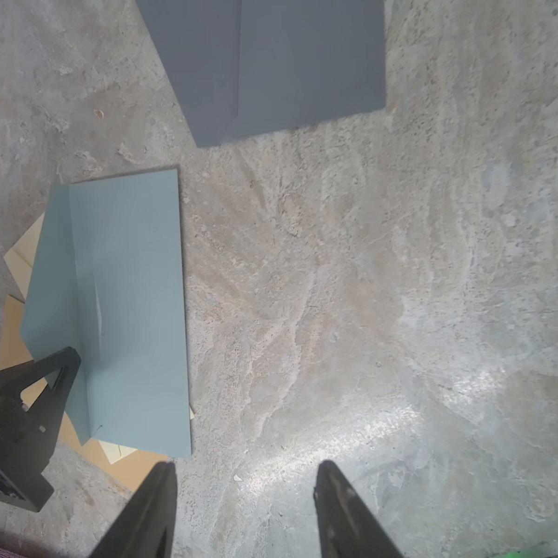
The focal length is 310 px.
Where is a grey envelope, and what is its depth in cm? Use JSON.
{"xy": [283, 63], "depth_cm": 20.8}
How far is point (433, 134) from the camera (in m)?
0.18
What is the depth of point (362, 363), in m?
0.21
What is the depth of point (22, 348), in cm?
32.7
